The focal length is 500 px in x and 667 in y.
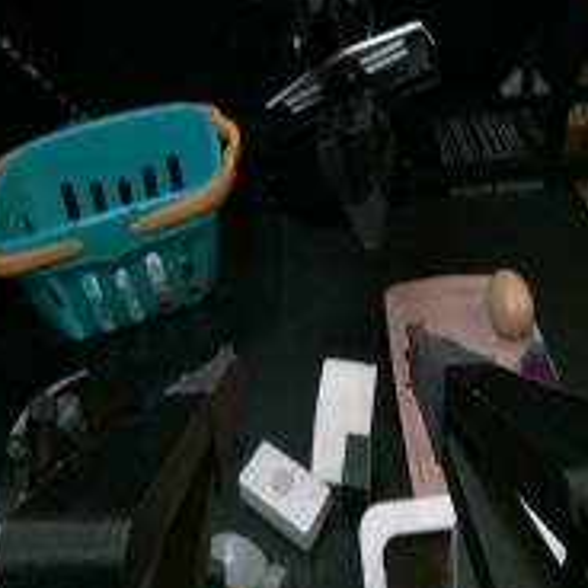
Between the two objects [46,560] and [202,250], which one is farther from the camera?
[202,250]

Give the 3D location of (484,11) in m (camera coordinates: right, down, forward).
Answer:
(0.299, -0.334, 0.766)

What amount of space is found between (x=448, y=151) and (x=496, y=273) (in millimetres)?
250

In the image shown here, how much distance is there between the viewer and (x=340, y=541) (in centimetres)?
38.6

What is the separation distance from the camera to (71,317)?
0.526 m

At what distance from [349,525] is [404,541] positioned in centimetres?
5.3

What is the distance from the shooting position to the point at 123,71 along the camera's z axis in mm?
817

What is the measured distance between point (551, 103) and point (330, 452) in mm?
585

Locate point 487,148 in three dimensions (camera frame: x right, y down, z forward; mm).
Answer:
(277, -156, 703)

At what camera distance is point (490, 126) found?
2.433 ft

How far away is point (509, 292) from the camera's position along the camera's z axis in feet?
1.568

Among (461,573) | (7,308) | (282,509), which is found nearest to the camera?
(461,573)

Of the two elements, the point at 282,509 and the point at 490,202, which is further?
the point at 490,202

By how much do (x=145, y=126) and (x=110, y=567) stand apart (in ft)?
1.967

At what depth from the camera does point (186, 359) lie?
51.8 cm

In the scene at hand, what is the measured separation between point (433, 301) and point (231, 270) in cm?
23.3

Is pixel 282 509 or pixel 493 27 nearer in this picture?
pixel 282 509

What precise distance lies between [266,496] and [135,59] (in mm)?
622

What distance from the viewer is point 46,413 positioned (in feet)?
0.860

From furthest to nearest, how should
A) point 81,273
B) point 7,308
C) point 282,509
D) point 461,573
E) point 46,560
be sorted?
point 7,308 > point 81,273 > point 282,509 > point 461,573 > point 46,560

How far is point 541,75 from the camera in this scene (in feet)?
2.705

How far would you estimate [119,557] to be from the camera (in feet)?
0.231

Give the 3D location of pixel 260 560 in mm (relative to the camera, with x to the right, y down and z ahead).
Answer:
(-24, 142, 359)
